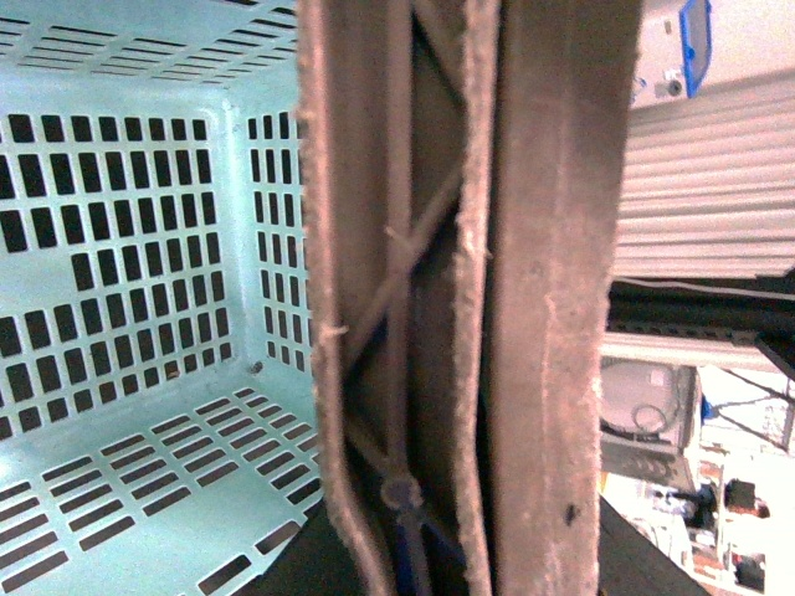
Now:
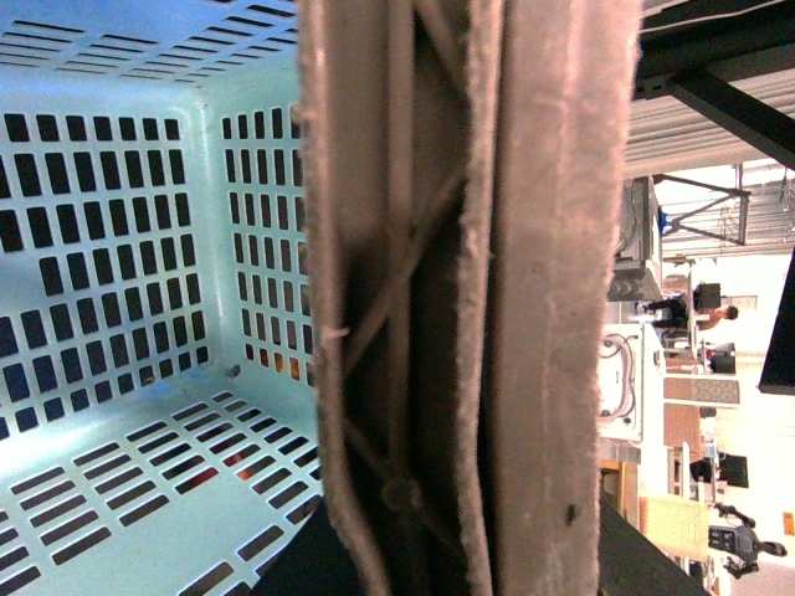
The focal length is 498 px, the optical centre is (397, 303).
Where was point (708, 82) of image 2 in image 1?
[794, 349]
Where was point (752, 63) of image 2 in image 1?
out of view
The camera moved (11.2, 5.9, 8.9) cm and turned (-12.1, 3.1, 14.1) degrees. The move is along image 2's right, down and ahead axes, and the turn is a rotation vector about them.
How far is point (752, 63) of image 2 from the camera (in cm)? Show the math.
In image 1: out of view, so can't triangulate
Depth ≈ 58.3 cm
